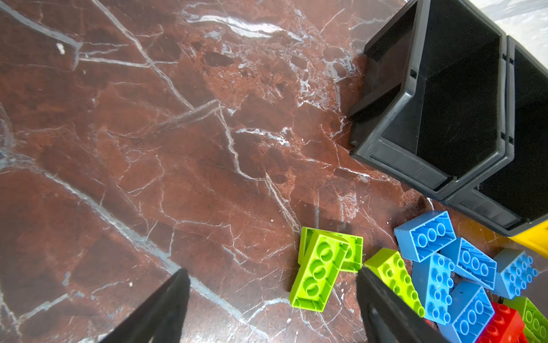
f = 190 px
[request] The studs-up green brick at (387, 265) stays where it is. Does the black bin at (427, 115) need to move up or down in the image to get there?
[reply] down
[request] Does shifting the gripper rightward move it toward the black bin at (427, 115)?
[reply] yes
[request] To get to the black bin at (427, 115) in this view, which way must the green lego at (324, 256) slide, left or right?
[reply] right
[request] Measured from the camera, is the black bin at (427, 115) closer or farther than the green lego at (324, 256)?
[reply] farther
[request] What direction should the gripper shift laterally to get farther from the studs-up green brick at (387, 265)?
[reply] left
